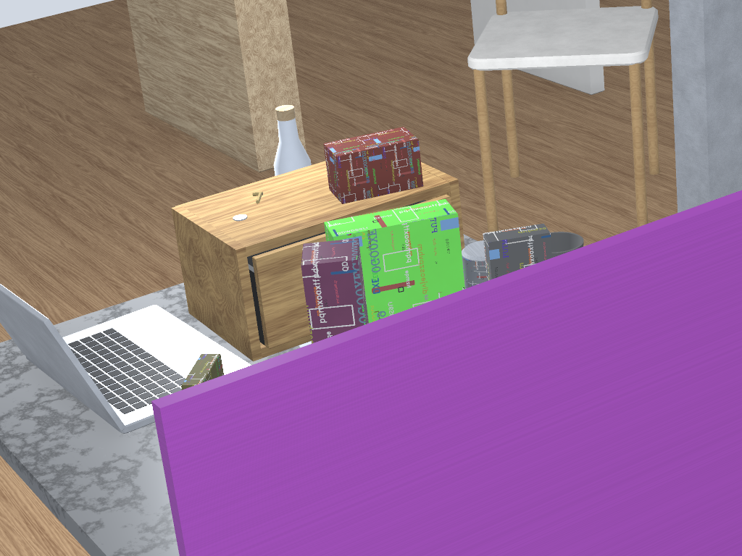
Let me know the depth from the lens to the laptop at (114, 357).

About 2.50 meters.

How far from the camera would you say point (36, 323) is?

About 2.25 meters.

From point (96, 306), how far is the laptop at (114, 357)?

About 1.81 meters.

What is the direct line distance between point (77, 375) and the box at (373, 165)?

About 0.54 meters.

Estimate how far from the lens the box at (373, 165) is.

About 2.51 meters.

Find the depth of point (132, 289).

About 4.35 meters.

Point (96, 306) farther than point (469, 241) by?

About 1.50 meters.

